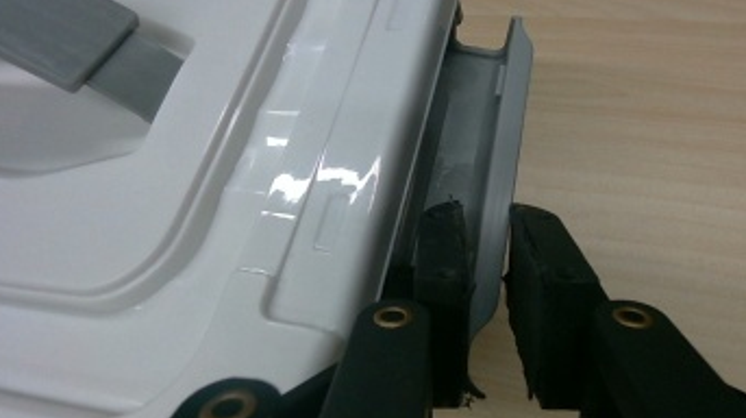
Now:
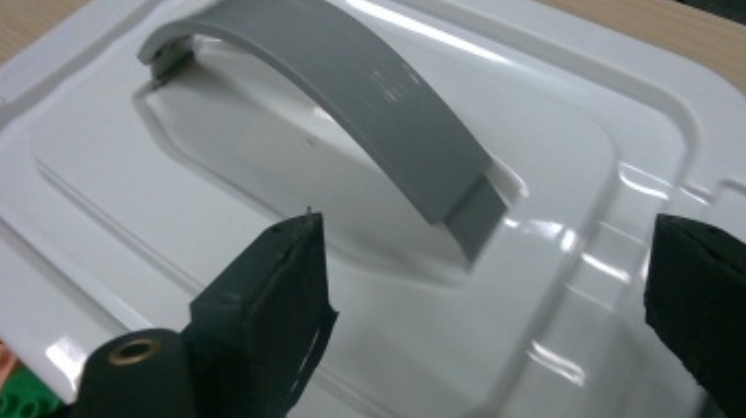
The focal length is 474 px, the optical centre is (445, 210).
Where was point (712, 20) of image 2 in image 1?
out of view
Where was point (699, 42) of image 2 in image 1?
out of view
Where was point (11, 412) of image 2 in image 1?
out of view
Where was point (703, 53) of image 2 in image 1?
out of view
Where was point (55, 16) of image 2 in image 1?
out of view
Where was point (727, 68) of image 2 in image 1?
out of view
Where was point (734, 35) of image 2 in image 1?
out of view
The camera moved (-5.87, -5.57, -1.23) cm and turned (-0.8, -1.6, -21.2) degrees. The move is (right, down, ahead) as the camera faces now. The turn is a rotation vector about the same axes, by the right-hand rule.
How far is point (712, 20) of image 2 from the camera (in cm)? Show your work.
In image 1: out of view, so can't triangulate
Estimated depth ≈ 33.8 cm
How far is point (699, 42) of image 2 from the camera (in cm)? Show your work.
In image 1: out of view, so can't triangulate
Estimated depth ≈ 32.9 cm
